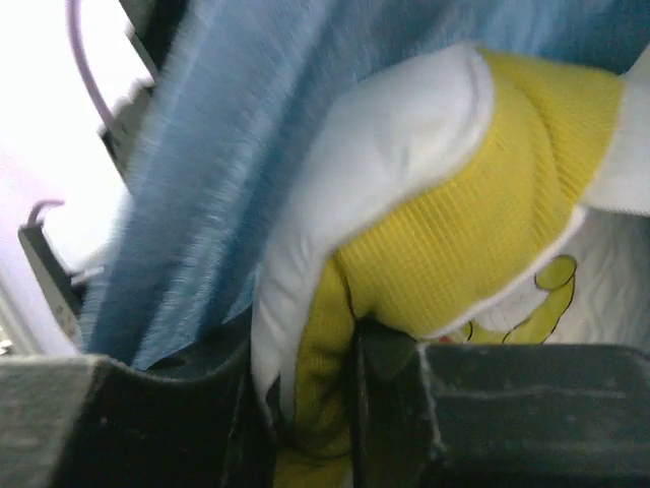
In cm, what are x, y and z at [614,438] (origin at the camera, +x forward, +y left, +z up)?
(3.4, -2.4, -1.7)

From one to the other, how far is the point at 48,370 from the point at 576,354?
5.0cm

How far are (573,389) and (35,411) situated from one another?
4.9 centimetres

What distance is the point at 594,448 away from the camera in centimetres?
3.4

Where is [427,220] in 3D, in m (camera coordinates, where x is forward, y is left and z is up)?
(0.094, -0.022, 0.005)

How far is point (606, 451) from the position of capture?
1.33 inches

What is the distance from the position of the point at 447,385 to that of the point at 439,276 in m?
0.058

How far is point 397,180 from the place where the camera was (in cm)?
9.1

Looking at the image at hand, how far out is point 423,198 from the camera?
0.093 metres

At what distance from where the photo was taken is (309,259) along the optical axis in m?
0.093

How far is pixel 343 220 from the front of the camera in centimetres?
9.1

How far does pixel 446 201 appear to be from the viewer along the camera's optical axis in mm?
93

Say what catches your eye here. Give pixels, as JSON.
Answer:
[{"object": "pillowcase", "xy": [224, 153]}]

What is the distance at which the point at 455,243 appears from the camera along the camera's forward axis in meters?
0.094

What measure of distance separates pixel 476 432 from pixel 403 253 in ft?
0.196
